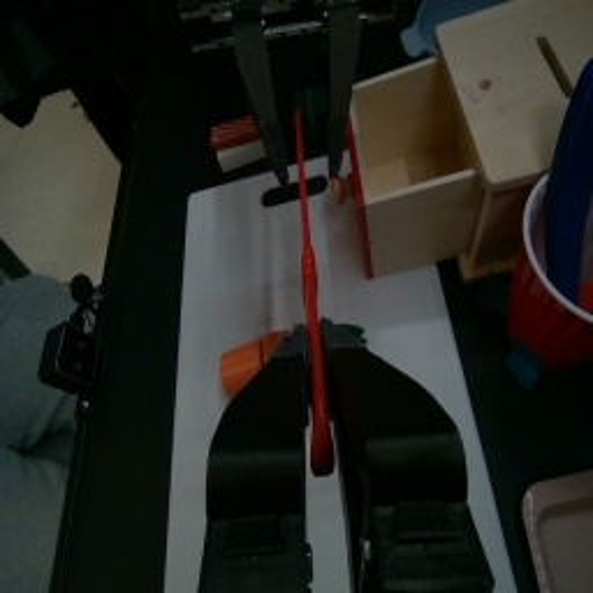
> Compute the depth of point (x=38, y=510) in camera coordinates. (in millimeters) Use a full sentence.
The range from the camera to point (x=38, y=510) is 469 millimeters.
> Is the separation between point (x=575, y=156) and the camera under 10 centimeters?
No.
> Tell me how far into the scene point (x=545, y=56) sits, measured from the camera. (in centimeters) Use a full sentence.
The distance between the lens and point (x=545, y=56) is 31.3 centimeters.
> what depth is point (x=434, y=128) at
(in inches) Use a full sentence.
The camera sees point (x=434, y=128) at a depth of 15.9 inches.
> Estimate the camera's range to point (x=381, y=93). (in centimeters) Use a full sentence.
The distance from the camera to point (x=381, y=93) is 37.4 centimeters.
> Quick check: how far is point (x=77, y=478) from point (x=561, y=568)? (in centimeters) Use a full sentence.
From point (x=77, y=478) to point (x=561, y=568) it is 41.8 centimeters.
